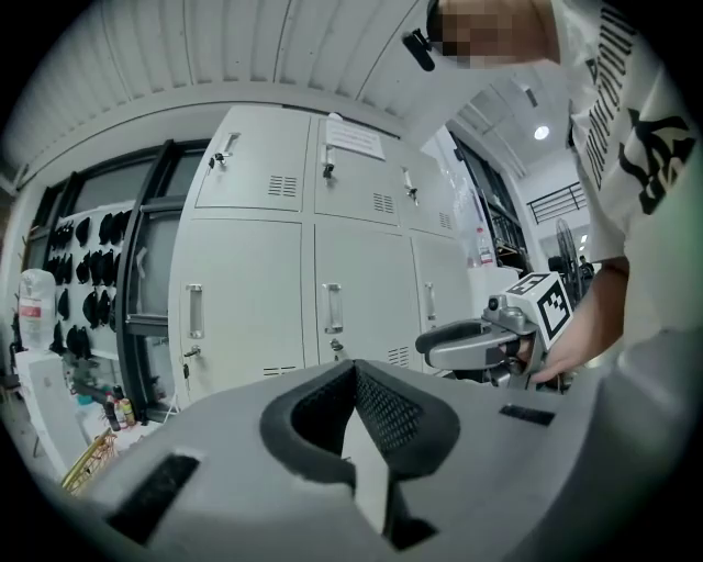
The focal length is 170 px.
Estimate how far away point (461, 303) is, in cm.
53.6
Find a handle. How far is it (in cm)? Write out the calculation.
Location: (333, 326)
Edge pixels: (331, 283), (334, 332)
Span in pixels = sqrt((334 - 331)^2 + (332 - 283)^2) = 49 px
Real span ≈ 11.0 cm
Depth = focal length * real span / span in pixels = 170 * 11.0 / 49 = 38.2 cm
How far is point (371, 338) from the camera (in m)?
0.385
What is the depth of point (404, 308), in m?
0.435
